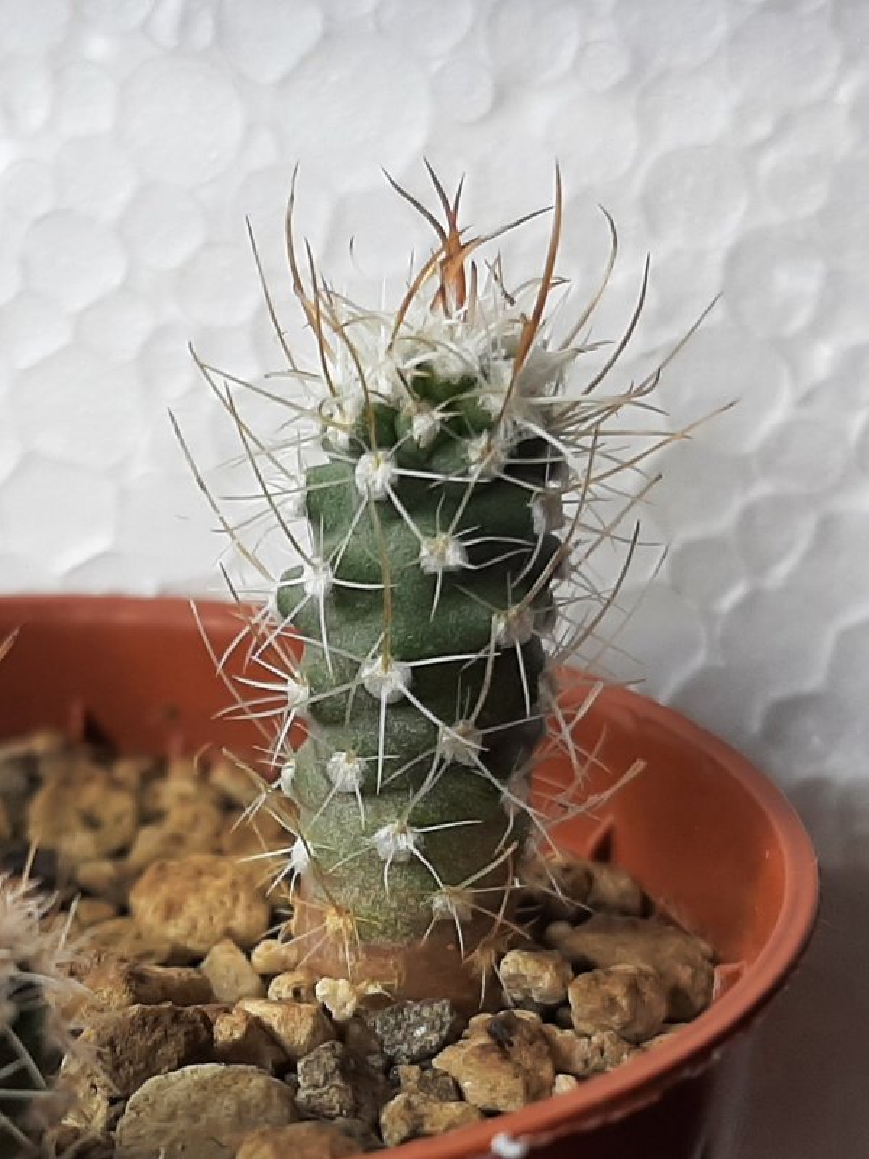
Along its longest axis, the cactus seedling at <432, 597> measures 1.7 inches.
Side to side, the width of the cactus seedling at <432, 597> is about 0.7 inches.
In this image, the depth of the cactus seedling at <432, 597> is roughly 4.4 inches.
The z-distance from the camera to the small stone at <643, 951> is 4.9 inches.
